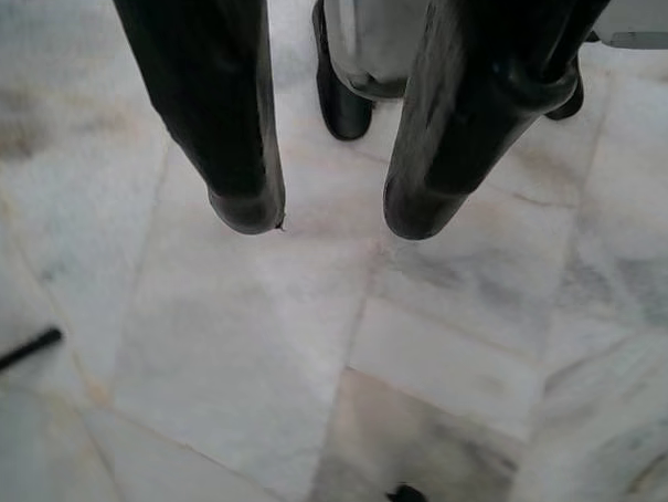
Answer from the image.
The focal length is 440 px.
How far away from the viewer does the point at (x=362, y=131) sit? Answer in inches. Just the number. 24.2
Along the viewing direction, how far away is the point at (x=178, y=383)? Answer in inches. Just the number. 25.8
What depth does the camera see the point at (x=165, y=368) at? Answer in inches. Just the number. 25.7
I need to know: is the point at (x=64, y=290) nearer the camera than the point at (x=416, y=215) is? Yes or no? No.
